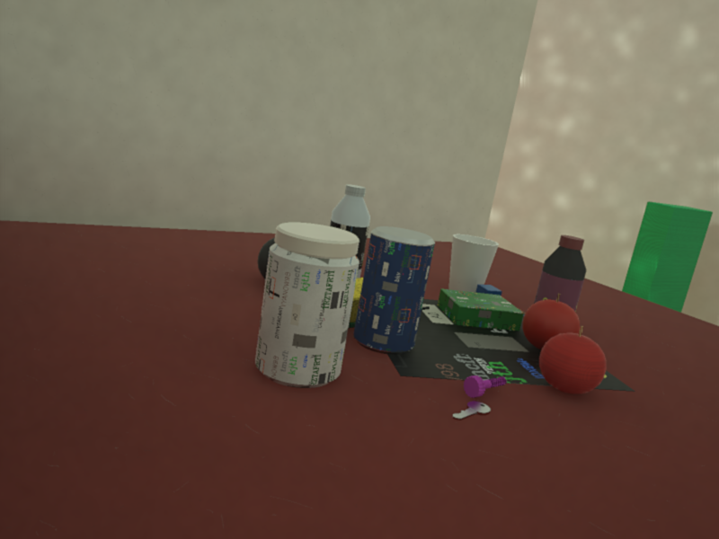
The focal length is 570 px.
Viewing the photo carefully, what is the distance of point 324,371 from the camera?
0.479m

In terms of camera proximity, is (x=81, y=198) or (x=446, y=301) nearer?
(x=446, y=301)

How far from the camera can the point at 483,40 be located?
1246 mm

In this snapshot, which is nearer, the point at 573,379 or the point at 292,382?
the point at 292,382

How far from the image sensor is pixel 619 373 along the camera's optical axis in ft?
2.121

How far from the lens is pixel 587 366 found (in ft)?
1.754

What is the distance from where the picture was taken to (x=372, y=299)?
1.885 ft

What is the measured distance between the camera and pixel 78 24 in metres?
0.853

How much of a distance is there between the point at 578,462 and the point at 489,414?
0.081 meters

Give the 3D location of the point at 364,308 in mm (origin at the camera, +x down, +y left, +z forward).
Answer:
(40, -5, 584)

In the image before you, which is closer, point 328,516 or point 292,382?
point 328,516

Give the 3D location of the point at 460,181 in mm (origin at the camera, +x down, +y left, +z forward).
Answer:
(-206, -235, 1327)

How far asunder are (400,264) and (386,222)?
2.301ft

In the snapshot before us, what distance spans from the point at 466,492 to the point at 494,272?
0.733 meters

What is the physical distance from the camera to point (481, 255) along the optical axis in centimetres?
84.2

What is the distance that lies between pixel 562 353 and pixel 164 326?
15.20 inches

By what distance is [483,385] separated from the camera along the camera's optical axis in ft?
1.683

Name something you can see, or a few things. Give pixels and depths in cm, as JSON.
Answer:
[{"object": "can", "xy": [393, 289], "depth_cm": 56.4}, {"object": "jar", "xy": [306, 304], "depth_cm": 45.6}, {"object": "key", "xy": [473, 410], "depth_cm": 48.7}, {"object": "bottle", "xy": [563, 273], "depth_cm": 73.4}]
